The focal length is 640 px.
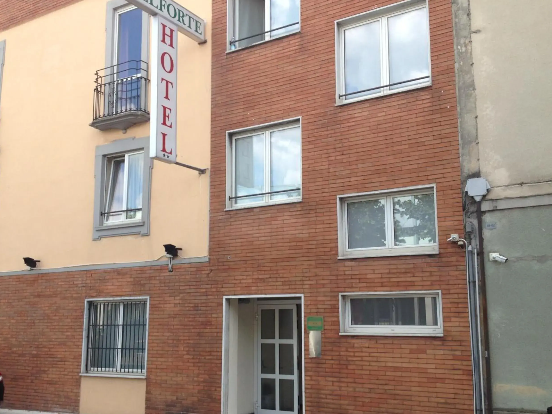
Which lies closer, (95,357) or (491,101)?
(491,101)

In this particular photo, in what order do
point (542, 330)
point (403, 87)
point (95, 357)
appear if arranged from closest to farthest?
point (542, 330) → point (403, 87) → point (95, 357)

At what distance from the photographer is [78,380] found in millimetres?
13094

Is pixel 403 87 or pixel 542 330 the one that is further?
pixel 403 87

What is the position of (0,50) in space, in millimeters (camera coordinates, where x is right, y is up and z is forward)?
(-7129, 4041, 16444)

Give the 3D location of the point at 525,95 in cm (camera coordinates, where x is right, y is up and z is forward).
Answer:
(350, 157, 913)

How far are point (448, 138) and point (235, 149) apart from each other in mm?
4176

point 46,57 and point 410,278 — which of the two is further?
point 46,57

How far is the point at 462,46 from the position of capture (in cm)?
978

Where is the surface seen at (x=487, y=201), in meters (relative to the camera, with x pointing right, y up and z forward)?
(2.98, 0.08, 9.16)

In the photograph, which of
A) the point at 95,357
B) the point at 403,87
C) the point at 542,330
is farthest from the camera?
the point at 95,357

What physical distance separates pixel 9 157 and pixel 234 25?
269 inches

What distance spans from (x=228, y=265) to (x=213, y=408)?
8.22ft

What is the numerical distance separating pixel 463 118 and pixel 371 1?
273 cm

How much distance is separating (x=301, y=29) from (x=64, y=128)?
20.4ft

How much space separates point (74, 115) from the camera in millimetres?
14417

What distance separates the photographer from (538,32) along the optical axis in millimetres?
9176

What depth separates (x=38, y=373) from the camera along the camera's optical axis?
45.3ft

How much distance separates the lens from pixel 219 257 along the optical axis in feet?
38.4

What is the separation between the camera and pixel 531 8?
9248 mm

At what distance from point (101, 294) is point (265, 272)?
406 cm

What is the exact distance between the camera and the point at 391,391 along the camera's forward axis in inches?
377

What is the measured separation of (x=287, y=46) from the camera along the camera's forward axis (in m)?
11.7
